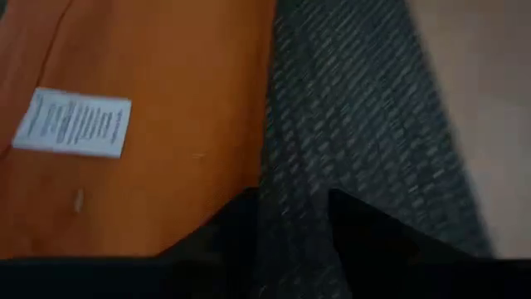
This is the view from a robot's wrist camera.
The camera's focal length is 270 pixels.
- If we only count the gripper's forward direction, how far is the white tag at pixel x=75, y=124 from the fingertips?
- around 2.4 centimetres
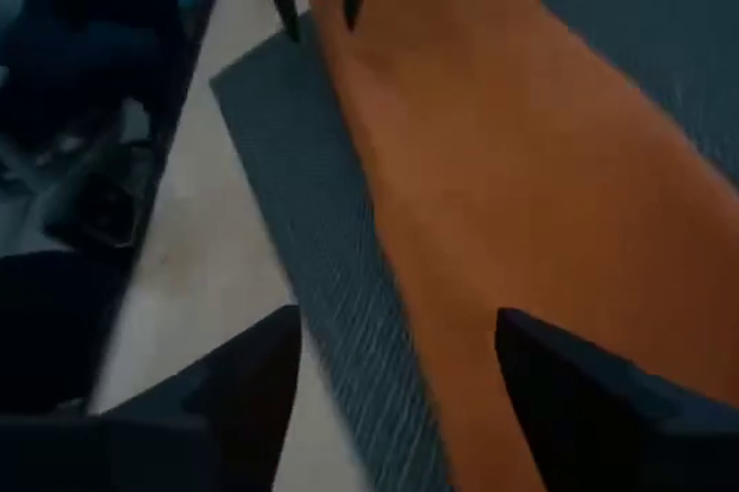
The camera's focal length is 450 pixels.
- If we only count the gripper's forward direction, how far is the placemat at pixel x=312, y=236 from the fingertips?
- around 14.7 centimetres
